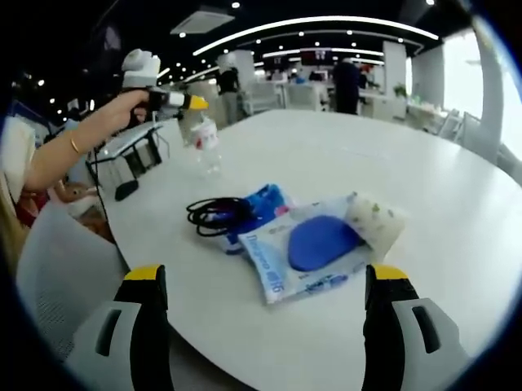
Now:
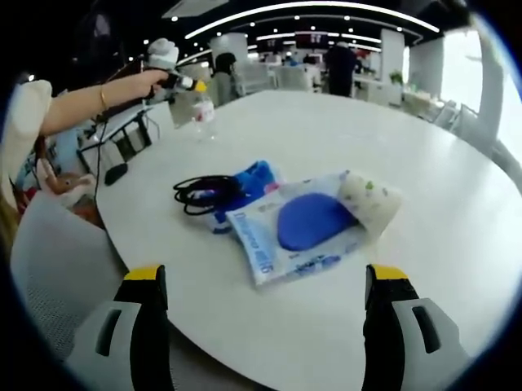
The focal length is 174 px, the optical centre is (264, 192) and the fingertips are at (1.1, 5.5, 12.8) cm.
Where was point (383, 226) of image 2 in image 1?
[388, 246]
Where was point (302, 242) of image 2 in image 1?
[311, 263]
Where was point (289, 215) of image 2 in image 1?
[299, 237]
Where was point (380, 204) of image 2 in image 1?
[385, 226]
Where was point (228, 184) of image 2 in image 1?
[240, 207]
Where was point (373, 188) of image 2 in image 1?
[378, 210]
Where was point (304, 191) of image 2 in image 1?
[313, 214]
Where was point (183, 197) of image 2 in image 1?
[195, 218]
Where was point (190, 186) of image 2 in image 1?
[202, 208]
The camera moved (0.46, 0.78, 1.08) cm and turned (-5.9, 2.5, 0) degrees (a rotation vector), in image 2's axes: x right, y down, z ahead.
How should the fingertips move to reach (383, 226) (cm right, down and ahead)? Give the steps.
Match in image 1: (388, 246)
Lens distortion: too large to triangulate
Depth ~ 15.6 cm
Right of the camera ~ 13.1 cm
Down from the camera ~ 3.7 cm
From the fingertips = (right, down, depth) - fingertips = (13.1, 3.7, 15.6) - (1.1, 5.5, 12.8) = (12.0, -1.8, 2.8) cm
If I closed now, would that point be between the fingertips? no
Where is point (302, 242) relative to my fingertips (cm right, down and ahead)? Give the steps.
Match in image 1: (311, 263)
Lens distortion: small
Corrected for the turn = (311, 263) rotated by (5.9, -2.5, 0) degrees = (301, 242)
Disparity in x = 301 - 302 = -1 px, too small to triangulate
Depth ~ 19.6 cm
Right of the camera ~ 4.5 cm
Down from the camera ~ 5.9 cm
From the fingertips = (right, down, depth) - fingertips = (4.5, 5.9, 19.6) - (1.1, 5.5, 12.8) = (3.4, 0.4, 6.8) cm
If I closed now, would that point be between the fingertips? no
